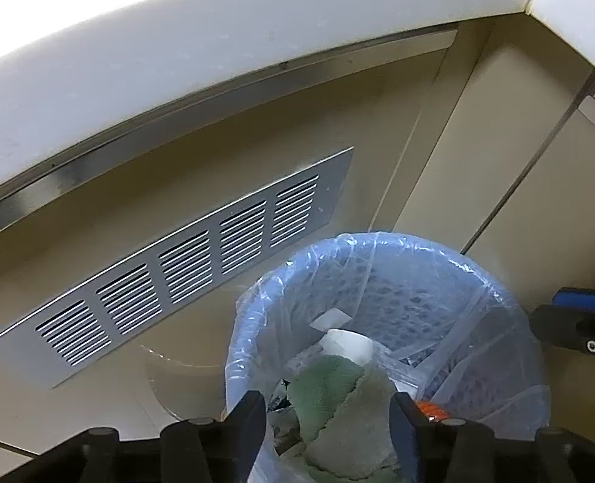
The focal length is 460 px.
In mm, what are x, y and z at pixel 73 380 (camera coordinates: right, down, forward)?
(-146, 85, 258)

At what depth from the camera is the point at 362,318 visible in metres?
0.43

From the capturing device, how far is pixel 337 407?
0.31 metres

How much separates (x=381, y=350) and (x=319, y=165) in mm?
243

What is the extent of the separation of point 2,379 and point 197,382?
22.2cm

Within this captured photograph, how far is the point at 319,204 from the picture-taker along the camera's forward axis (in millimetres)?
298

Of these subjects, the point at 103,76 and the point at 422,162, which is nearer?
the point at 103,76

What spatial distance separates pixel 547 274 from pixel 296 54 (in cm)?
26.2

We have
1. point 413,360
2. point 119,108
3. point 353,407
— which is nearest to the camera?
point 119,108

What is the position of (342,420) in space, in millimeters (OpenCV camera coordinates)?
(30, 121, 292)

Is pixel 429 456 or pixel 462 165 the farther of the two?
pixel 462 165

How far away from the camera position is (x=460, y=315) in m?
0.38

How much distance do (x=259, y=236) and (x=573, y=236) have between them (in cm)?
21.1

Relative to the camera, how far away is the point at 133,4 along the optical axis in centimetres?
9.6

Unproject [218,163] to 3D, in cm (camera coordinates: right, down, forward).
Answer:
(-3.6, -3.6, 20.3)

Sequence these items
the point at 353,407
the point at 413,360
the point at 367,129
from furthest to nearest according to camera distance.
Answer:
the point at 413,360
the point at 353,407
the point at 367,129

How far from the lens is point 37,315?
0.630 ft

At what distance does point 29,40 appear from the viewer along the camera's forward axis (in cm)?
8.5

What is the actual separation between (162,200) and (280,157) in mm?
66

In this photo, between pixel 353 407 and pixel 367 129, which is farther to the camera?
pixel 353 407

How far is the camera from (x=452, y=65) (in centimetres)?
25.9

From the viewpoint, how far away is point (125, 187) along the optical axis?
17.5cm

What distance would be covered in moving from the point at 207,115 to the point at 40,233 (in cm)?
8.0
